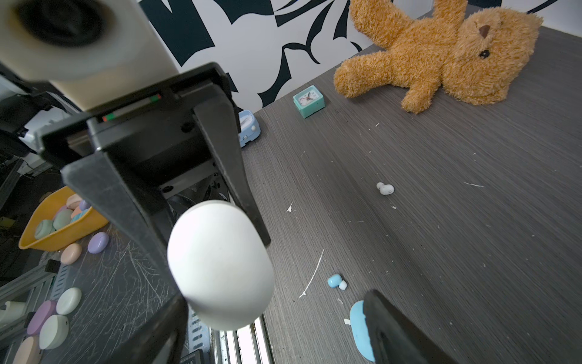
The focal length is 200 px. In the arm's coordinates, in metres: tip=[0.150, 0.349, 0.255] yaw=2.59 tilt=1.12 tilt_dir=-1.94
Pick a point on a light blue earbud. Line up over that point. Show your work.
Light blue earbud: at (334, 280)
Spot straight below the gripper: (336, 326)
Offset right in the picture ≈ 0.007 m
Offset up in the picture ≈ 0.051 m
Picture right, in the arm's axes = (cos(yaw), sin(yaw)) = (cos(2.59), sin(2.59)) = (-0.852, 0.524)
Picture up, in the arm's axes = (-sin(yaw), cos(yaw)) = (-0.524, -0.852)
Move = offset right × picture right + offset up × picture up = 0.007 × (-0.852, 0.524) + 0.051 × (-0.524, -0.852) = (-0.033, -0.040) m
New position = tip + move = (0.150, 0.349) + (-0.033, -0.040) = (0.117, 0.309) m
Length of the move = √((-0.033)² + (-0.040)²) = 0.052 m
Lined up before the move (within 0.02 m)? 0.052 ≥ 0.02, so no
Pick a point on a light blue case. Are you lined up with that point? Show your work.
Light blue case: at (357, 328)
Spot straight below the gripper: (336, 326)
Offset right in the picture ≈ 0.028 m
Offset up in the picture ≈ -0.004 m
Picture right, in the arm's axes = (cos(yaw), sin(yaw)) = (cos(2.59), sin(2.59)) = (-0.852, 0.524)
Picture up, in the arm's axes = (-sin(yaw), cos(yaw)) = (-0.524, -0.852)
Move = offset right × picture right + offset up × picture up = 0.028 × (-0.852, 0.524) + (-0.004) × (-0.524, -0.852) = (-0.022, 0.018) m
New position = tip + move = (0.150, 0.349) + (-0.022, 0.018) = (0.128, 0.367) m
Length of the move = √((-0.022)² + 0.018²) = 0.028 m
Lined up (within 0.02 m)? 0.028 ≥ 0.02, so no
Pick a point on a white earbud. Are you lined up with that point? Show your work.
White earbud: at (385, 188)
Spot straight below the gripper: (336, 326)
Offset right in the picture ≈ 0.113 m
Offset up in the picture ≈ 0.177 m
Picture right, in the arm's axes = (cos(yaw), sin(yaw)) = (cos(2.59), sin(2.59)) = (-0.852, 0.524)
Picture up, in the arm's axes = (-sin(yaw), cos(yaw)) = (-0.524, -0.852)
Move = offset right × picture right + offset up × picture up = 0.113 × (-0.852, 0.524) + 0.177 × (-0.524, -0.852) = (-0.189, -0.092) m
New position = tip + move = (0.150, 0.349) + (-0.189, -0.092) = (-0.039, 0.257) m
Length of the move = √((-0.189)² + (-0.092)²) = 0.210 m
Lined up (within 0.02 m)? 0.210 ≥ 0.02, so no
